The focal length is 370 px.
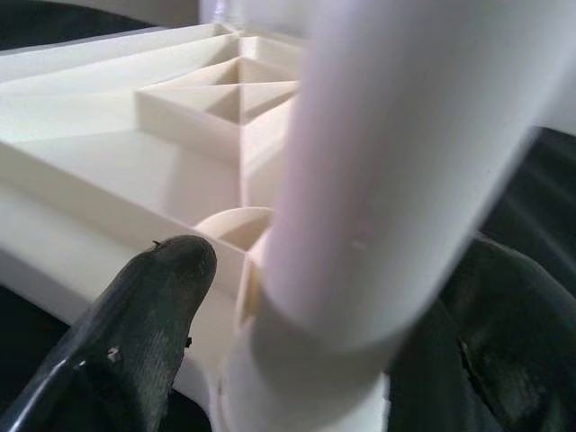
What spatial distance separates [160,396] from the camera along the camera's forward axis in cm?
6.7

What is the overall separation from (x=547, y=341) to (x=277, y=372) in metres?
0.051

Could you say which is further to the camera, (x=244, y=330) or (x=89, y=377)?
(x=244, y=330)

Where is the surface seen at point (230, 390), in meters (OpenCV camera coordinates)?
(-0.014, 0.044, 0.089)

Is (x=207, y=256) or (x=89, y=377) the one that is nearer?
(x=89, y=377)

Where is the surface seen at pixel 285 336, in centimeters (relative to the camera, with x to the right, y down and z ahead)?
(0.0, 2.6, 7.5)

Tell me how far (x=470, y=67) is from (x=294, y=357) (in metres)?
0.061

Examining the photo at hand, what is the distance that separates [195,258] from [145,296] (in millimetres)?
19

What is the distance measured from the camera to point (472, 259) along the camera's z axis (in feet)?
0.234

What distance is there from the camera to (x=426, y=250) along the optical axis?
6.1cm

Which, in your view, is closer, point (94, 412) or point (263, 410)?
point (94, 412)

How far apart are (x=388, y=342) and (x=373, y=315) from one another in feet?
0.035

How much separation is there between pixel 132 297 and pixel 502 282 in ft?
0.223

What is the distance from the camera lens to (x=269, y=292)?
0.262 feet

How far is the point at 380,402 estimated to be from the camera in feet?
0.276

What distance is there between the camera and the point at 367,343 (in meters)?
0.071

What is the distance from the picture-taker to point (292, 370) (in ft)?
0.251

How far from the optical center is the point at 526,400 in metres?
0.061

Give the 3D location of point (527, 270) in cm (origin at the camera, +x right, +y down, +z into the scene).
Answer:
(4.5, 1.1, 6.7)

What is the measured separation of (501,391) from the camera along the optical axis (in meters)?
0.065

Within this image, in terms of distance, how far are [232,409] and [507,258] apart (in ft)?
0.231
